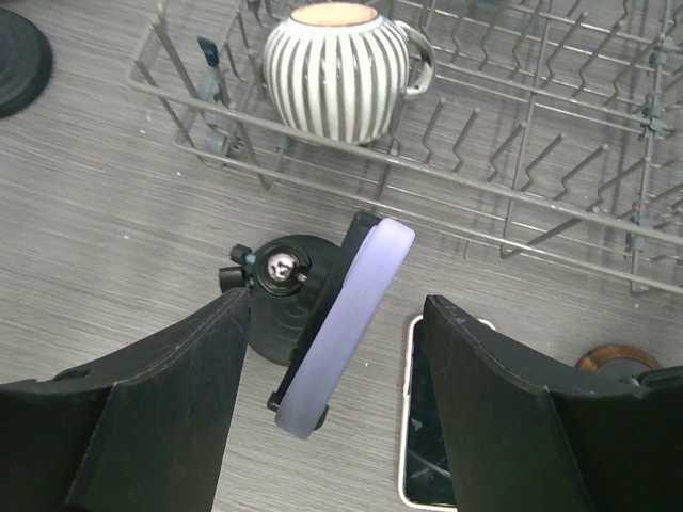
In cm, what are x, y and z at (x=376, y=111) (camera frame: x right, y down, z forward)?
(2.2, -9.7, 28.0)

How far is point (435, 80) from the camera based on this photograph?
40.6cm

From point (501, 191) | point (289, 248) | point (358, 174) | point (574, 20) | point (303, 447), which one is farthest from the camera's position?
point (574, 20)

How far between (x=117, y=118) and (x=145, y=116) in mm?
26

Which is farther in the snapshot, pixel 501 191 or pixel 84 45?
pixel 84 45

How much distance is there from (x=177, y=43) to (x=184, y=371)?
0.415 metres

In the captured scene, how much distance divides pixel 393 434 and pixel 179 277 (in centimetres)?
22.3

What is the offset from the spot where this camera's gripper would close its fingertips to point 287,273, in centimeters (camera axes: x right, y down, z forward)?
(-2.2, -1.0, 3.8)

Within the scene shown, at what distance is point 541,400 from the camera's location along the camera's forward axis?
62mm

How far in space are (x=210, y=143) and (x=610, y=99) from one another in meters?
0.381

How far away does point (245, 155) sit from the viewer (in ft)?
1.262

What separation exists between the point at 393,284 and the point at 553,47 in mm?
295

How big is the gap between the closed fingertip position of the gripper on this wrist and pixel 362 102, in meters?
0.169

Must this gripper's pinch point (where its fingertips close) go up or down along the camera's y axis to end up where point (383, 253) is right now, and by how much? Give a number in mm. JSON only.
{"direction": "up", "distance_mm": 19}

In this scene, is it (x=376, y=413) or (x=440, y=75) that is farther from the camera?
(x=440, y=75)

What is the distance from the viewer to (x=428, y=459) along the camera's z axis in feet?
1.078

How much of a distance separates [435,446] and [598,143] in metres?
0.322

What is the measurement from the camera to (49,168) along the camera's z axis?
0.376m

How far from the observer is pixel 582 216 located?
0.703 feet

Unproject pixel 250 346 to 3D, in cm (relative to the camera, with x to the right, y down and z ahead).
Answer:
(-7.8, 7.6, 35.2)

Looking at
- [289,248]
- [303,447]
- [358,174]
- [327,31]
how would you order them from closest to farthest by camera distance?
1. [289,248]
2. [327,31]
3. [303,447]
4. [358,174]

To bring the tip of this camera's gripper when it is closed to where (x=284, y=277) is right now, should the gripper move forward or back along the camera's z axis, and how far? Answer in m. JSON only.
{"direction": "forward", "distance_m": 0.038}

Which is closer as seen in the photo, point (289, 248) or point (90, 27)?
point (289, 248)

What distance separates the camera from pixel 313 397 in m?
0.118

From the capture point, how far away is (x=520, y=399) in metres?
0.069

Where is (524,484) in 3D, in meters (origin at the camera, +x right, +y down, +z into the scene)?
(0.031, 0.039, 0.070)

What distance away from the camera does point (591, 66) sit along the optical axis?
0.417 meters
